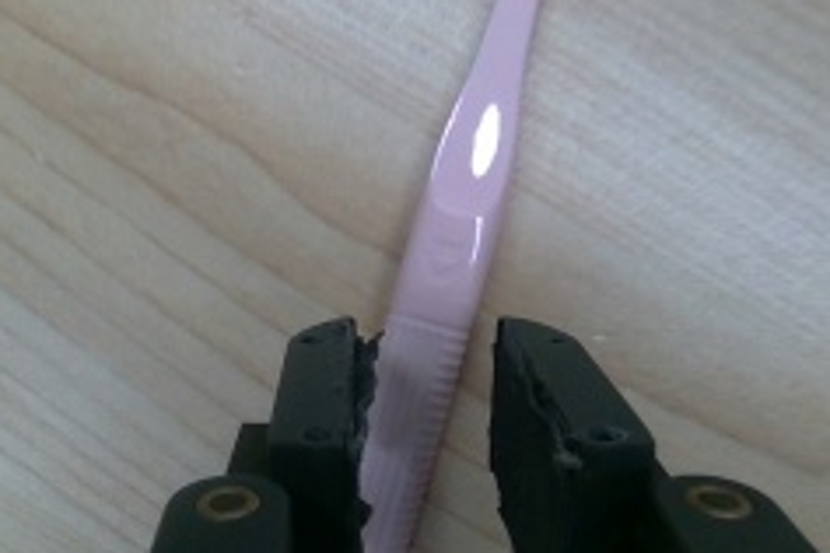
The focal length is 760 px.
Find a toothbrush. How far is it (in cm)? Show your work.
Position in the image: (457, 225)
Edges: (387, 330), (464, 351)
Apparent size = sqrt((464 - 387)^2 + (351 - 330)^2) = 80 px
Physical size: about 1.3 cm
Depth = focal length * physical size / apparent size = 760 * 1.3 / 80 = 12.3 cm
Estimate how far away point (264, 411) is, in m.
0.13
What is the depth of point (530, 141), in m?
0.12
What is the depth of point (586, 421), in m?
0.07
